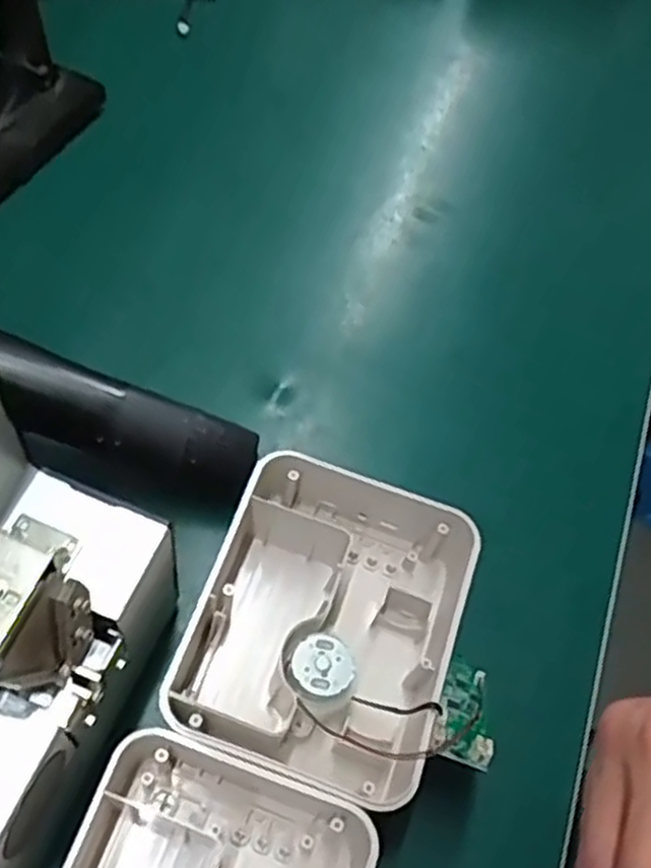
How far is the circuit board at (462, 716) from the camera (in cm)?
31.2
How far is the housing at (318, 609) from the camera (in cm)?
32.5
